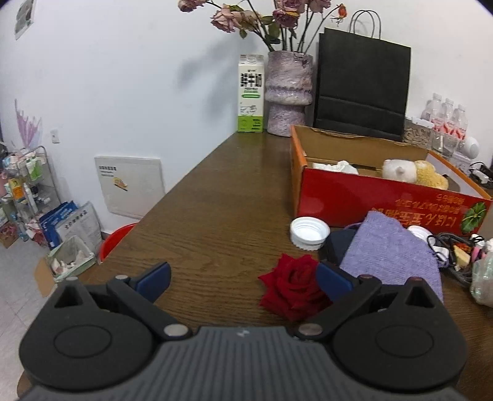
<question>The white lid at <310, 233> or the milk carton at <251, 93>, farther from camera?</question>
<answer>I think the milk carton.</answer>
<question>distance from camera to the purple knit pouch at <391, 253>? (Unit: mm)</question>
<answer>It's roughly 172 millimetres from the lens.</answer>
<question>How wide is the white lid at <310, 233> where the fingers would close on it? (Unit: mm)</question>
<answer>Best guess: 39 millimetres.</answer>
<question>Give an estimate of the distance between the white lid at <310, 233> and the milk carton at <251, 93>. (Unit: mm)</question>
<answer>About 500 millimetres apart.</answer>
